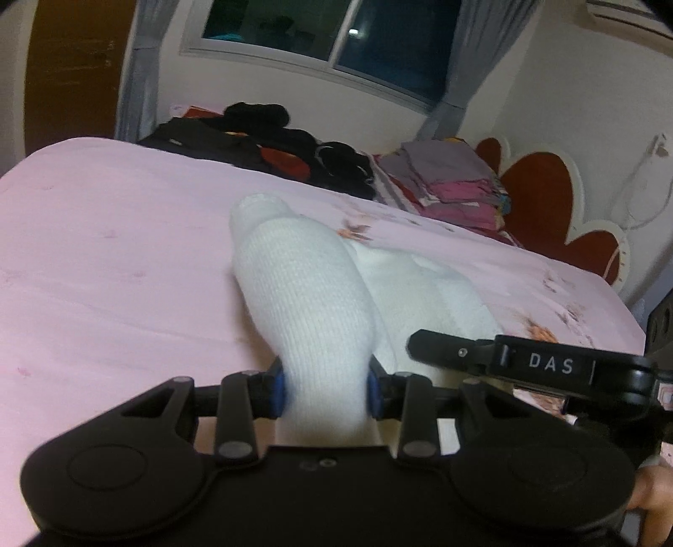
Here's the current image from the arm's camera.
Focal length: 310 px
Which of these two is further from the camera: pixel 329,19, the point @ 303,286? Format: JSON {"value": "pixel 329,19"}
Estimate how far from the lens the pink bed sheet @ 105,235 is. Answer in centimeters. Round it. Format: JSON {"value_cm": 28}
How much distance lies between the pink bed sheet @ 105,235 and pixel 192,277, point to point? Answer in centimeters. Round it. Format: JSON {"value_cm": 12}
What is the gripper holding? White ribbed knit fabric
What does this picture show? A black gripper works over a bed with a pale pink sheet in a bedroom, with piles of dark and coloured fabric near a window and a red, scalloped headboard.
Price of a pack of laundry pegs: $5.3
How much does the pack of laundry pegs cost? $5.3
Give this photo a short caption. Robotic gripper at work in a bedroom
